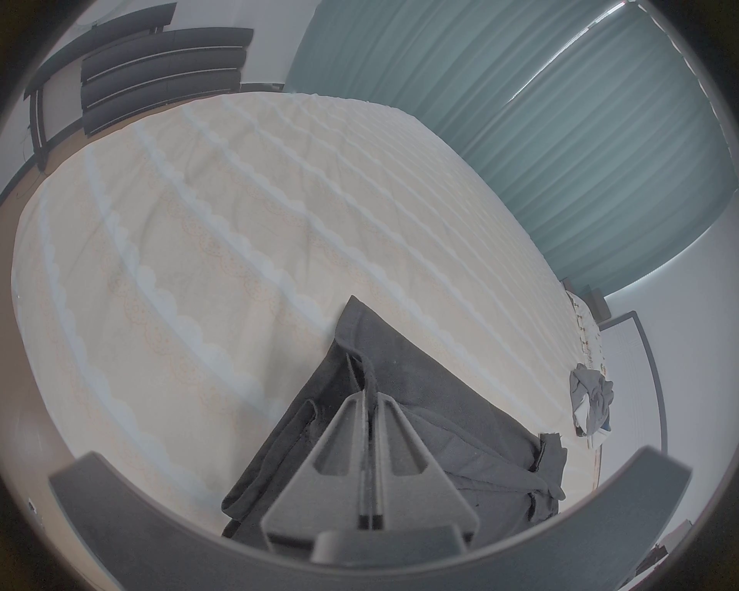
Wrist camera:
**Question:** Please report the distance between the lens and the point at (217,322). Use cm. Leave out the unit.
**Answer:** 12.0

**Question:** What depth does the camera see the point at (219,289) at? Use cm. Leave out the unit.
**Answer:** 12.9

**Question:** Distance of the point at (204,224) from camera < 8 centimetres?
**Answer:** No

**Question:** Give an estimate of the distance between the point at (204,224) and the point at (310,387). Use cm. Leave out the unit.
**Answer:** 16.3

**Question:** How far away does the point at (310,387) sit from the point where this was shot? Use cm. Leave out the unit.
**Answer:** 13.4

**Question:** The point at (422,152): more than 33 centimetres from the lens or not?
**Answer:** Yes

